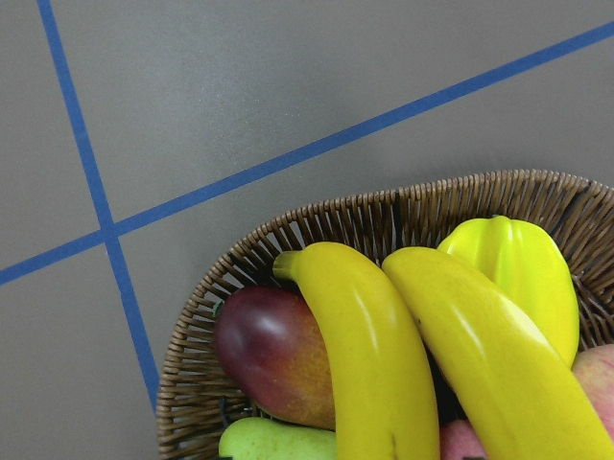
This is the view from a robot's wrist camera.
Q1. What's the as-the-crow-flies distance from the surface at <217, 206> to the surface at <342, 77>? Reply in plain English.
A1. Measured in 3D, the distance from the surface at <217, 206> to the surface at <342, 77> is 0.128 m.

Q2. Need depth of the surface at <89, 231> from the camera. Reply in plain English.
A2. In this image, the depth of the surface at <89, 231> is roughly 0.309 m.

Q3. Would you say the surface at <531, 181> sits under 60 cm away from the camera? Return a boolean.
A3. true

